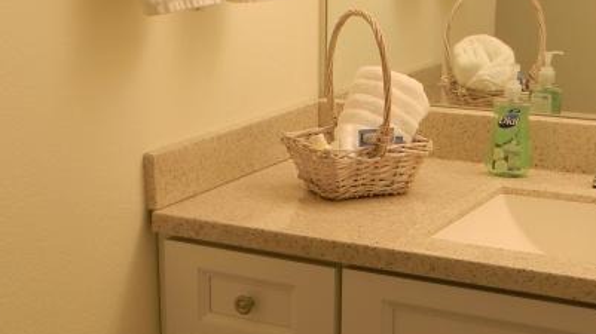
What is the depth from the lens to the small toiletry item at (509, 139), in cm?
204.3
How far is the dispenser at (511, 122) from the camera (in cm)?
204.3
